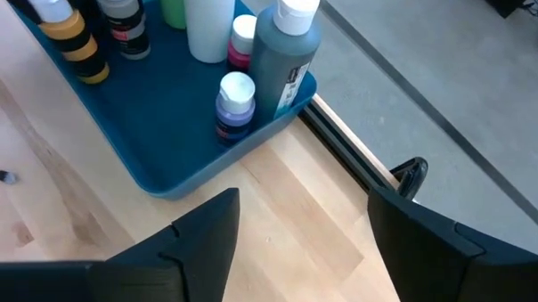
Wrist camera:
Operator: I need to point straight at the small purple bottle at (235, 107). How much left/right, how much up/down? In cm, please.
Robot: left: 4.9 centimeters / up: 0.8 centimeters
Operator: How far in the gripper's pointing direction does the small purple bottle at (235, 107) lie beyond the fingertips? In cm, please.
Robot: around 13.2 centimeters
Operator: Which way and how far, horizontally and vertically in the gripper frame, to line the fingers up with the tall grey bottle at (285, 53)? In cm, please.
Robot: left: 0.9 centimeters / up: 5.0 centimeters
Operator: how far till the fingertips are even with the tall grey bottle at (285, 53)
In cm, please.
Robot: around 11.9 centimeters
